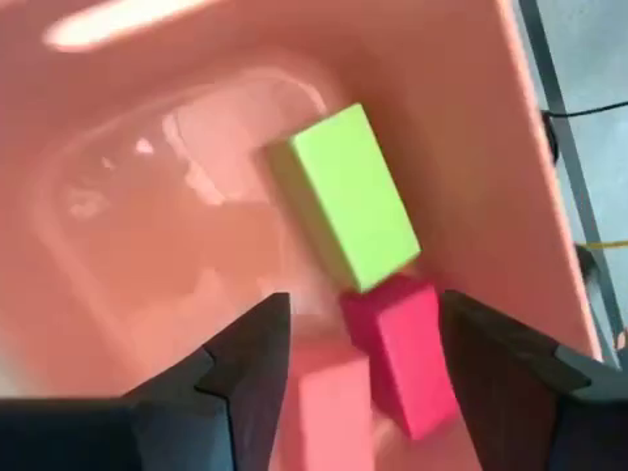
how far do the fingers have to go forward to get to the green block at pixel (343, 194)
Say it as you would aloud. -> five centimetres
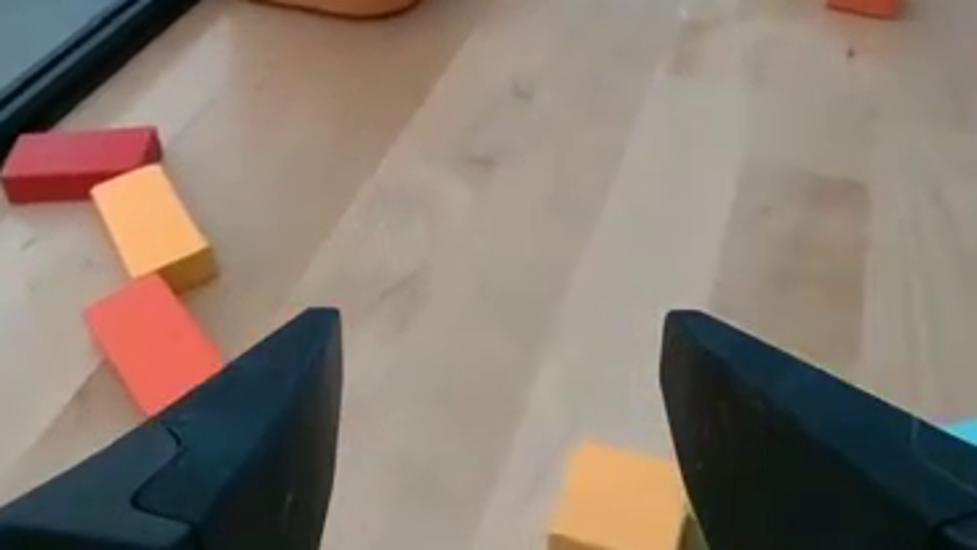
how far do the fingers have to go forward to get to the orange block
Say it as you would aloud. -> seven centimetres
